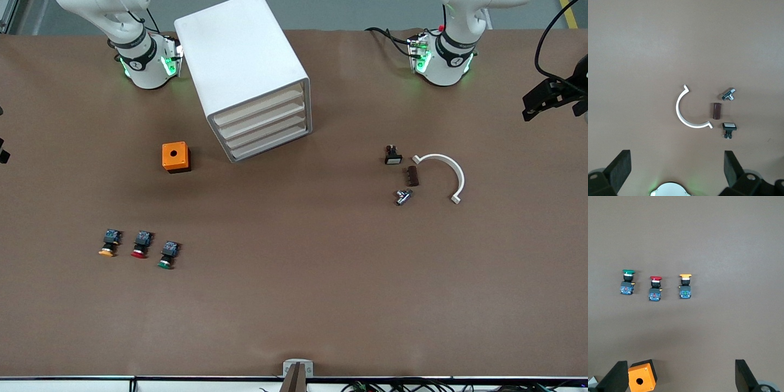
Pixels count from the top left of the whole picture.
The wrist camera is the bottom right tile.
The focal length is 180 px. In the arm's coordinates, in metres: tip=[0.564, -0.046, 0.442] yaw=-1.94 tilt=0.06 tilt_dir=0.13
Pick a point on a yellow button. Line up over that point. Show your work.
Yellow button: pixel (684, 287)
Where the gripper would land: (693, 306)
Offset right in the image ≈ -0.026 m
Offset up in the image ≈ 0.064 m
Image right, in the arm's axes = (cos(yaw), sin(yaw)) = (cos(-1.94), sin(-1.94)) = (-0.361, -0.933)
Image up, in the arm's axes = (-sin(yaw), cos(yaw)) = (0.933, -0.361)
Move = offset right × image right + offset up × image up = -0.026 × (-0.361, -0.933) + 0.064 × (0.933, -0.361) = (0.069, 0.001) m
New position = tip + move = (0.564, -0.046) + (0.069, 0.001) = (0.633, -0.045) m
Length of the move = √(0.069² + 0.001²) = 0.069 m
Lined up to begin with (within 0.02 m)? 0.069 ≥ 0.02, so no
